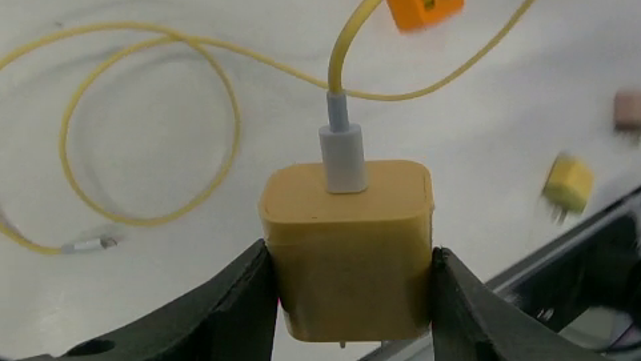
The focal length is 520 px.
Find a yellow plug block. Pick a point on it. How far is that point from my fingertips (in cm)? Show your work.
Where the fingertips would meet: at (358, 255), depth ≈ 14.9 cm
Yellow plug block: at (349, 253), depth ≈ 12.4 cm
Forward = object depth - fingertip depth = 12.4 - 14.9 = -2.5 cm
Right of the fingertips ≈ -0.1 cm
Down from the fingertips ≈ -0.3 cm
Straight-line distance = sqrt(forward^2 + right^2 + down^2) = sqrt((-2.5)^2 + (-0.1)^2 + (-0.3)^2) = 2.5 cm
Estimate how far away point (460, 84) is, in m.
0.453
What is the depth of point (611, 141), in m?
0.589
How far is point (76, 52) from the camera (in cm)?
28.9
